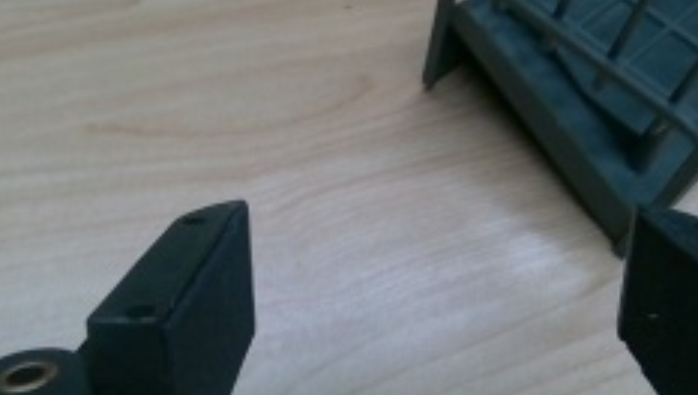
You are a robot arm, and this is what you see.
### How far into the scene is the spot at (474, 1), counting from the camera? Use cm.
It's 21.9 centimeters away.

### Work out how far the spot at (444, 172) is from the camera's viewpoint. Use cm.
22.3 centimeters from the camera.

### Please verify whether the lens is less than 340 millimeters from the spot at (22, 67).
Yes.

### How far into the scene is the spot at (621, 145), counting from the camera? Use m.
It's 0.203 meters away.

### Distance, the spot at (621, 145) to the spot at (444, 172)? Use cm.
Close to 5.8 centimeters.

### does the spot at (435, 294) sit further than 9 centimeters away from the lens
Yes.

